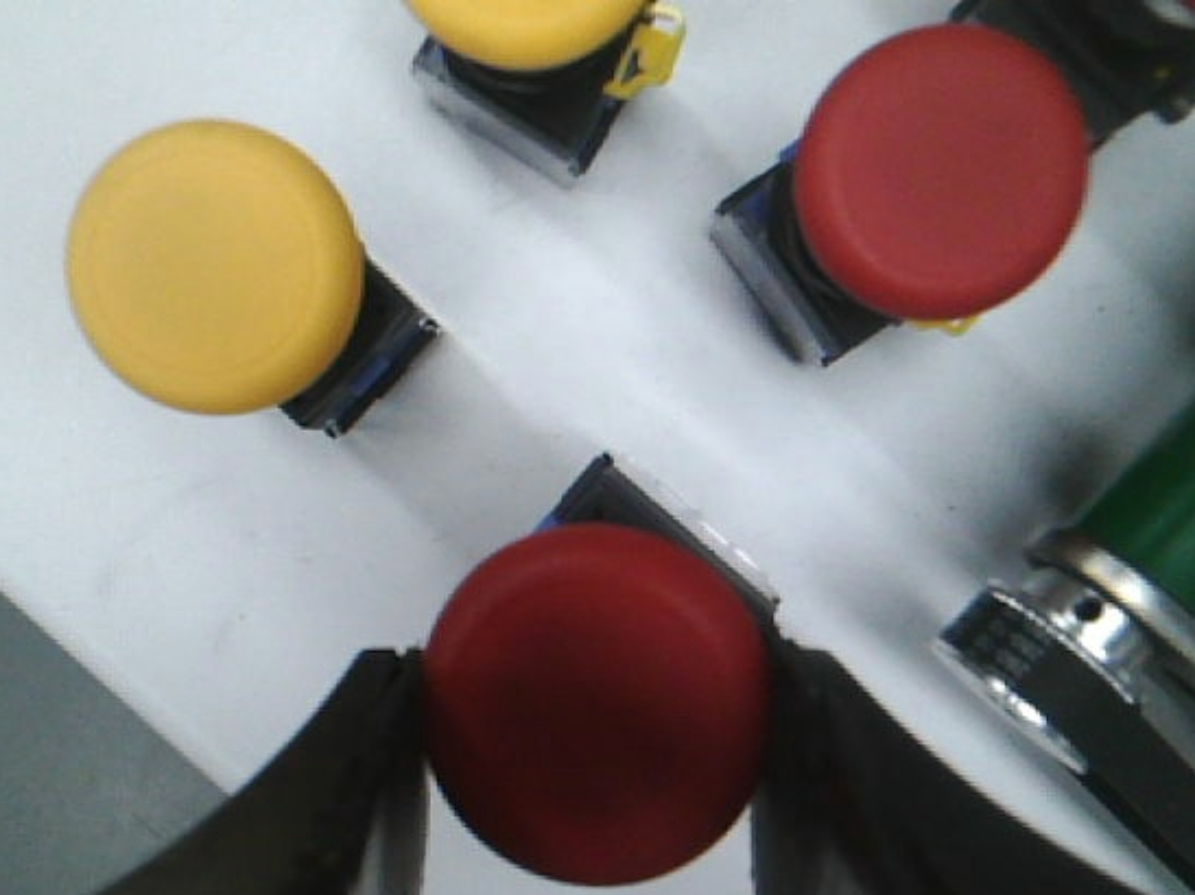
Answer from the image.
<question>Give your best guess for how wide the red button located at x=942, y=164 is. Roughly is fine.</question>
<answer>0.04 meters</answer>
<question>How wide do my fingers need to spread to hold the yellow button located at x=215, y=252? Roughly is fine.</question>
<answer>0.04 meters</answer>
